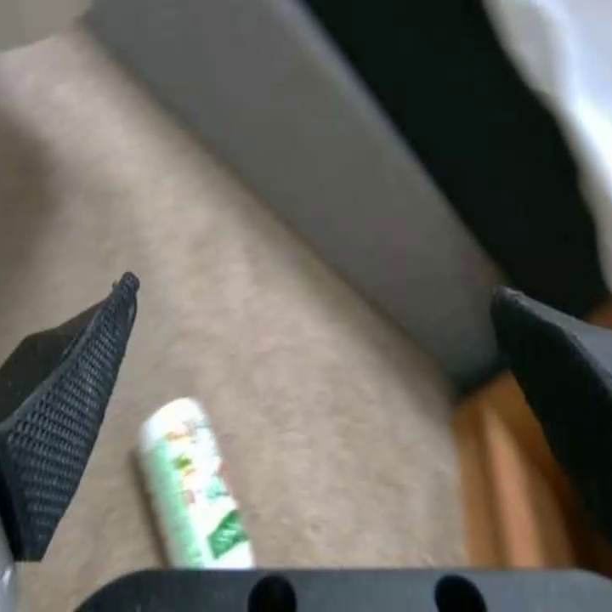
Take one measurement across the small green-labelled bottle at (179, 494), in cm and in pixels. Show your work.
Real span ≈ 5.4 cm
Endpoints: (150, 504), (224, 479)
Span in pixels = √((224 − 150)² + (504 − 479)²) = 78 px
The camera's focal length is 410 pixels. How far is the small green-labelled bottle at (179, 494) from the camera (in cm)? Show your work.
Distance from the camera = focal length × real span / span in pixels = 410 × 5.4 / 78 = 28.4 cm
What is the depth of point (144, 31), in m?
0.476
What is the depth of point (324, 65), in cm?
46.5
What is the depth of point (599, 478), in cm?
8.0
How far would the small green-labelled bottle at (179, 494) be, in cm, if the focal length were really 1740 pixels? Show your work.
Distance from the camera = focal length × real span / span in pixels = 1740 × 5.4 / 78 = 120.5 cm
